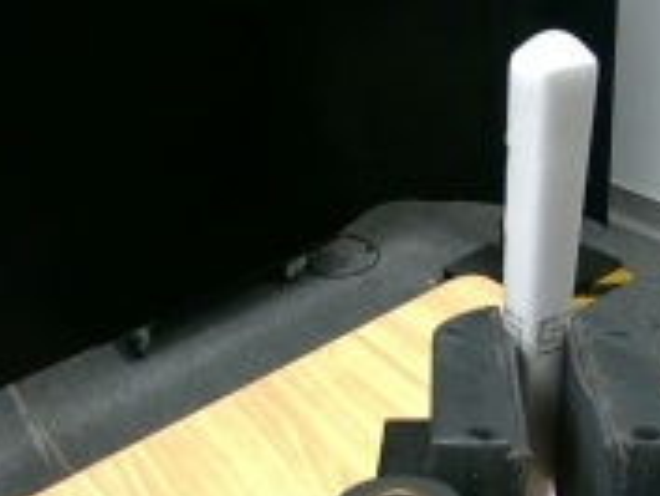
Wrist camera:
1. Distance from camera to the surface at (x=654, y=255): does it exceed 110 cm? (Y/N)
Y
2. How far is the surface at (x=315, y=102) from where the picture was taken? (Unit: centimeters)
170.7 cm
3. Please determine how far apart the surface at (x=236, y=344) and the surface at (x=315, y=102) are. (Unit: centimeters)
54.1 cm
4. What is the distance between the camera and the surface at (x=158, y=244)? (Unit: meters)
1.661 m
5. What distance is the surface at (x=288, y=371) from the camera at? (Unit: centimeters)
67.5 cm
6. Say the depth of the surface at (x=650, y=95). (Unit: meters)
1.772 m
